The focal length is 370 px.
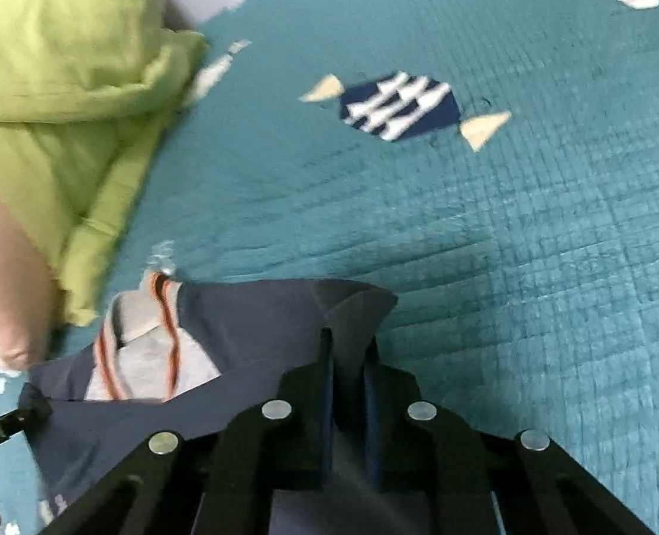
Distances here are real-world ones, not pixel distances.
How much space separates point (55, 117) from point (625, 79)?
1.568 ft

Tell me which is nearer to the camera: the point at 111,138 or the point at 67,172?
the point at 67,172

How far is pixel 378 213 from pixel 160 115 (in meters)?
0.352

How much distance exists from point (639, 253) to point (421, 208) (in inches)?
4.89

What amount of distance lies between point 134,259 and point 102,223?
65mm

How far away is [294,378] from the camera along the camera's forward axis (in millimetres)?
94

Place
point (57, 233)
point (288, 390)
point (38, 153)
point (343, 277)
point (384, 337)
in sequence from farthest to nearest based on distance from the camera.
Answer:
point (57, 233) > point (38, 153) > point (343, 277) > point (384, 337) > point (288, 390)

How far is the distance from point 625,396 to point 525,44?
24.0 centimetres

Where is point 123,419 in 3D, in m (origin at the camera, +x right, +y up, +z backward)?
(-0.168, -0.126, -0.247)

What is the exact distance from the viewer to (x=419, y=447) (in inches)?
2.80

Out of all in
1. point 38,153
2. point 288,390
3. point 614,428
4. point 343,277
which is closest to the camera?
point 288,390

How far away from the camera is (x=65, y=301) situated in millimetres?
351

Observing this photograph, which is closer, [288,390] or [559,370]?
[288,390]

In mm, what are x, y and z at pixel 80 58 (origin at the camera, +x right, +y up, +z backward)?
(-250, 202, -256)

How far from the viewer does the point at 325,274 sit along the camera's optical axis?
0.217 metres

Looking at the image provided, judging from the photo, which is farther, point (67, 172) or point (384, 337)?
point (67, 172)

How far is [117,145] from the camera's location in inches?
13.98

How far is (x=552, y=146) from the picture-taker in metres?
0.172

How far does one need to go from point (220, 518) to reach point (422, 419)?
4.8 centimetres

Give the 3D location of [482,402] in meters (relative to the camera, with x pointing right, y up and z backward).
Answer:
(0.068, -0.062, -0.147)

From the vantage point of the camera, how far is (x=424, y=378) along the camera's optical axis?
16.6 centimetres

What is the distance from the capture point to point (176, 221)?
32.5 centimetres

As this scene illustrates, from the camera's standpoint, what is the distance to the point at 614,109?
0.512 ft
